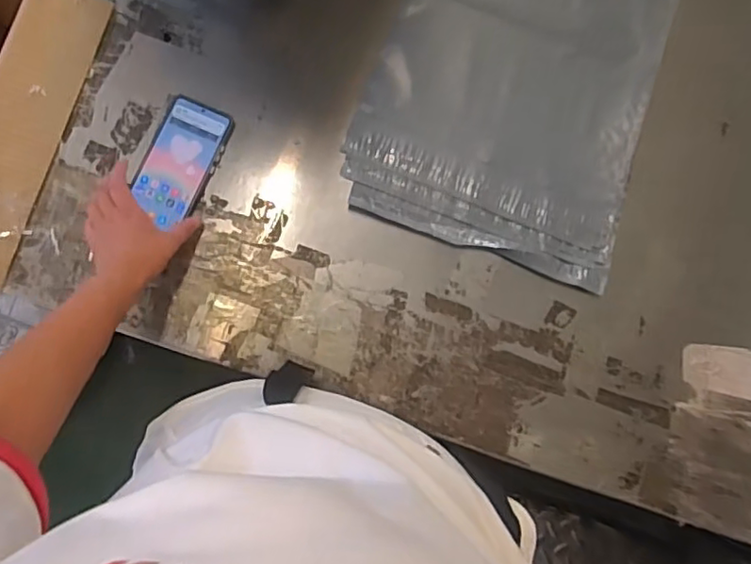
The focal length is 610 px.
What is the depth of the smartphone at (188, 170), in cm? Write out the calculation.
Edge pixels: (213, 109), (156, 226)
Physical span across the view ≈ 15.4 cm
Span in the image = √((213 - 156)² + (226 - 109)²) = 130 px
Depth = focal length · physical span / span in the image = 610 · 15.4 / 130 = 72.3 cm
